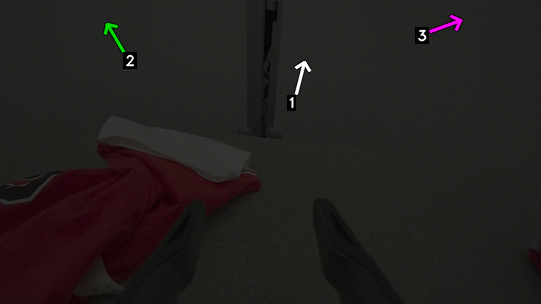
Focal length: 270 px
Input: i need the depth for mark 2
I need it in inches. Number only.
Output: 22.6
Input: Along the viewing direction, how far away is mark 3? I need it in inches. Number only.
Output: 20.4
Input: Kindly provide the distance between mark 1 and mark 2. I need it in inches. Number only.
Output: 16.6
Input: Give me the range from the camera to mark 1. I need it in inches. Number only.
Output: 23.2
